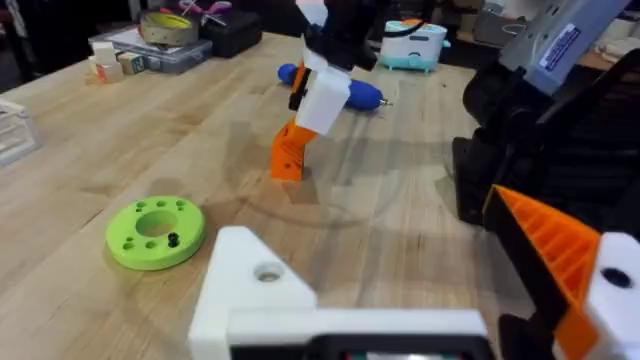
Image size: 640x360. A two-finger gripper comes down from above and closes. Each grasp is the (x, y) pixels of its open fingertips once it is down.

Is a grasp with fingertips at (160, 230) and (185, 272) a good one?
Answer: Yes

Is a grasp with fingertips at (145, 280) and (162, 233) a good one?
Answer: Yes

